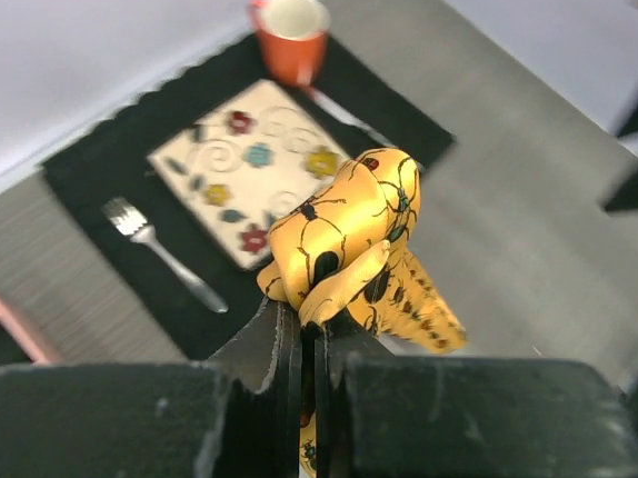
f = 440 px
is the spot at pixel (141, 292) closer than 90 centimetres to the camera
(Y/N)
Y.
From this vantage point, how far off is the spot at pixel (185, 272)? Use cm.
About 53.1 centimetres.
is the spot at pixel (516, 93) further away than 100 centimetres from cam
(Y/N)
N.
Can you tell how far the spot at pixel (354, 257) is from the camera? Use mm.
About 116 millimetres.
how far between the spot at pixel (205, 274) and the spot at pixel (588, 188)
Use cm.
About 55.4 centimetres.
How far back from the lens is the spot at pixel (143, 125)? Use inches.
About 23.6 inches.
